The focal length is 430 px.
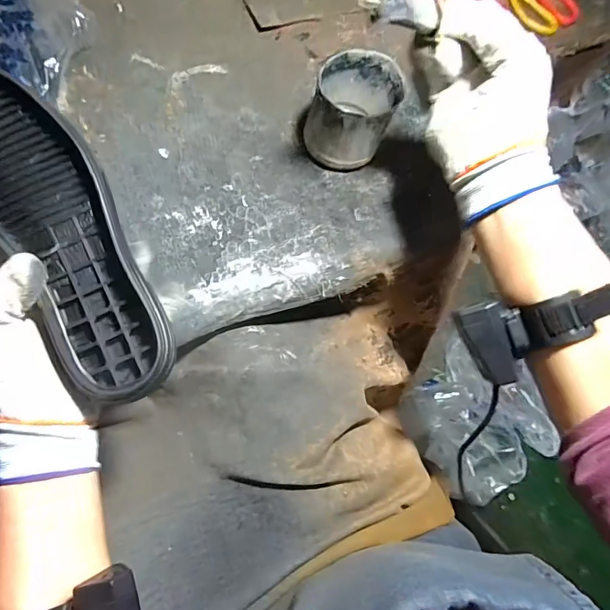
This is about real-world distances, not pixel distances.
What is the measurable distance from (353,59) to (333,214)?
0.165 m

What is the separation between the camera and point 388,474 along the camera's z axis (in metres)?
0.462

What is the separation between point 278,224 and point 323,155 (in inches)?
3.76

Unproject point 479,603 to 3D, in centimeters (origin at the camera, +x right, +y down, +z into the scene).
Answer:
(8.4, 14.6, 21.1)

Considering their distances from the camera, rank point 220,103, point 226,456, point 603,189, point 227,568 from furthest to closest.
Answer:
point 603,189
point 220,103
point 226,456
point 227,568

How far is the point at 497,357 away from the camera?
37.4 cm

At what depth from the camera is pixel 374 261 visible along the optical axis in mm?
511

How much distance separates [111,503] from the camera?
44.4 centimetres

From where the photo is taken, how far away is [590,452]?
333mm

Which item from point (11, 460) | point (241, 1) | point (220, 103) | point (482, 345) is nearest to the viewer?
point (11, 460)

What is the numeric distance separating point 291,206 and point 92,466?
35.1 cm

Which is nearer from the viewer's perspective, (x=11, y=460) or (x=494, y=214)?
(x=11, y=460)

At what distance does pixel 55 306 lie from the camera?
295 mm

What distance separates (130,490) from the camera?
45.5 centimetres

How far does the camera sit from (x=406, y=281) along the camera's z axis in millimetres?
590

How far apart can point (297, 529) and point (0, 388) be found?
1.058ft

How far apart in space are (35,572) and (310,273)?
14.42 inches

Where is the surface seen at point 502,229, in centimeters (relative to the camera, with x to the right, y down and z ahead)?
(15.3, -5.7, 36.9)

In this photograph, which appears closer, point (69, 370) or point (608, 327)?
point (69, 370)

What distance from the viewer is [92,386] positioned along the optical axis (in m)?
0.284

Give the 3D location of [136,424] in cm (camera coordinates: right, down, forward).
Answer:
(-20.7, 14.7, 49.2)

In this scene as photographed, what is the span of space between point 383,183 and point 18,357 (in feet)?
1.434
